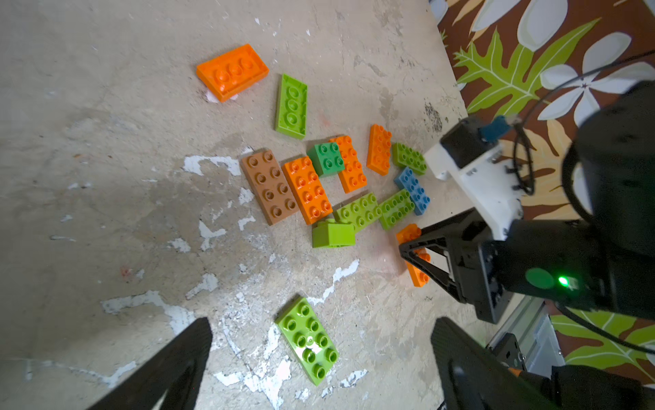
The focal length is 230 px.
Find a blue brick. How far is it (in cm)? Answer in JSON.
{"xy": [413, 191], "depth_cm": 33.7}
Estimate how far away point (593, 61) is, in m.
0.416
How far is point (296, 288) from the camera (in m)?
0.219
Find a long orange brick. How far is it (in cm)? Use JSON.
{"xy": [308, 189], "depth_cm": 24.0}
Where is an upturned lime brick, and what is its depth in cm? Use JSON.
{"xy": [291, 106], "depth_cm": 25.6}
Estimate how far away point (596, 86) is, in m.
0.417
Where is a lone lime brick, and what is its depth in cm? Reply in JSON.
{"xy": [308, 340], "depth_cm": 20.3}
